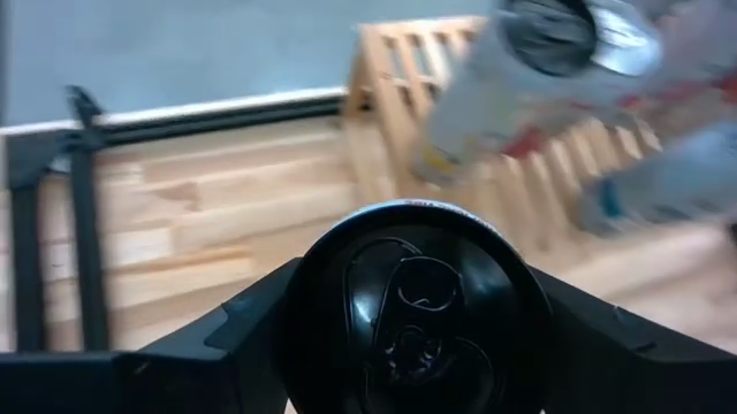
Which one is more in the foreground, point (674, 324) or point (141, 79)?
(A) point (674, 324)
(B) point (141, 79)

(A)

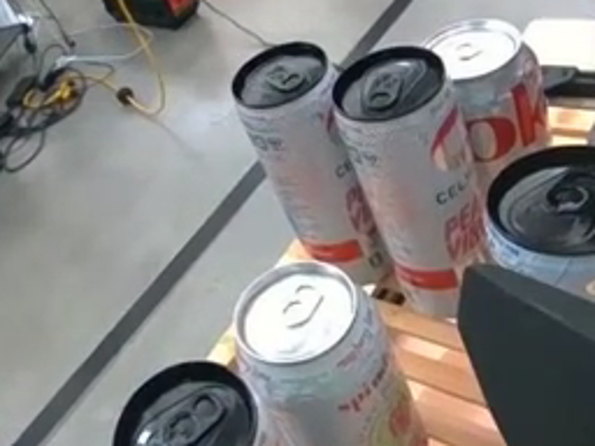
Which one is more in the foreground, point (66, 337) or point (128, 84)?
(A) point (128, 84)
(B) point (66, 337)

(B)

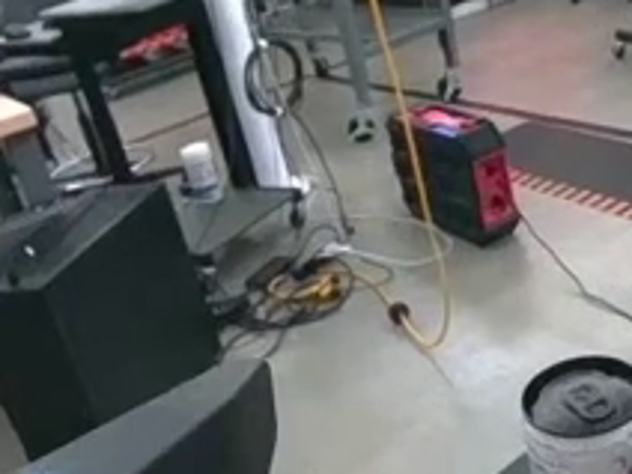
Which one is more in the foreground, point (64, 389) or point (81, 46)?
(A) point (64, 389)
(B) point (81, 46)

(A)

